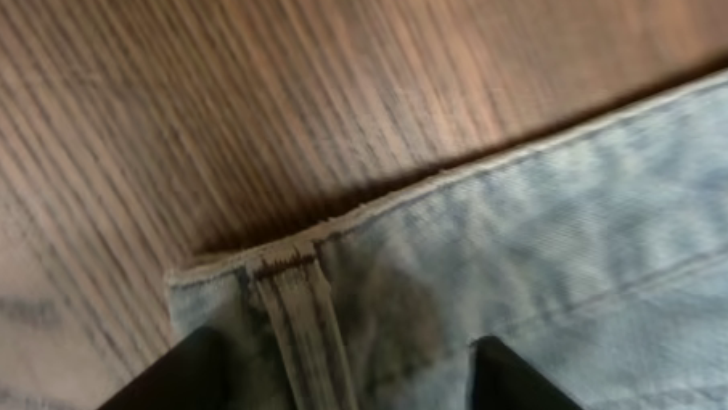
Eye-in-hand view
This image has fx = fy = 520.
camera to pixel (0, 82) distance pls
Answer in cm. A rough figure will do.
10 cm
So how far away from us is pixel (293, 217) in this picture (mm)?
117 mm
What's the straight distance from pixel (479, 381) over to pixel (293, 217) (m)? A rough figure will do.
0.05 m
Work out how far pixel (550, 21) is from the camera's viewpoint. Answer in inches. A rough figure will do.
5 in
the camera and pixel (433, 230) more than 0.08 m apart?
yes
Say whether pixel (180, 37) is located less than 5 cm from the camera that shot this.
no
